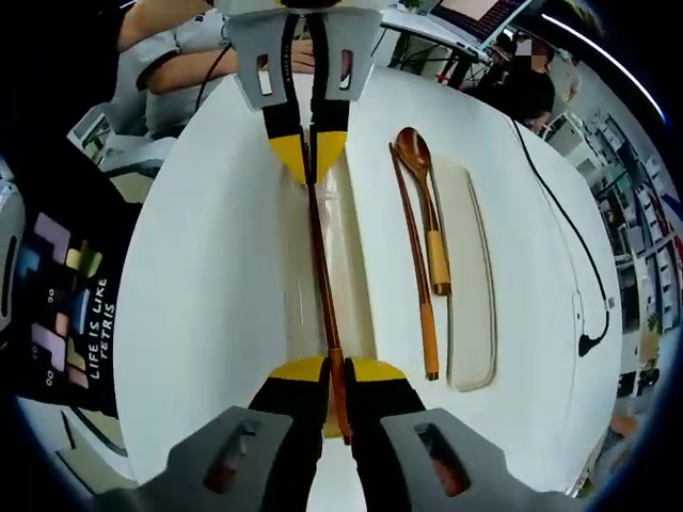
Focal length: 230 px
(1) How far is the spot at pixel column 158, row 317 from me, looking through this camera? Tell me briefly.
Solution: Its depth is about 0.129 m.
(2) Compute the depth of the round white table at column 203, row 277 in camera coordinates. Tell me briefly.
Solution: 0.146 m from the camera.
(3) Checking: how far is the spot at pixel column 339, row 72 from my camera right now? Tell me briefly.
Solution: Around 0.096 m.
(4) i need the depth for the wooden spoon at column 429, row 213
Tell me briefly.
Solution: Estimated at 0.188 m.
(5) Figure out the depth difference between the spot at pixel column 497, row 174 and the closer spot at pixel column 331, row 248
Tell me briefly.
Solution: My estimate is 0.076 m.
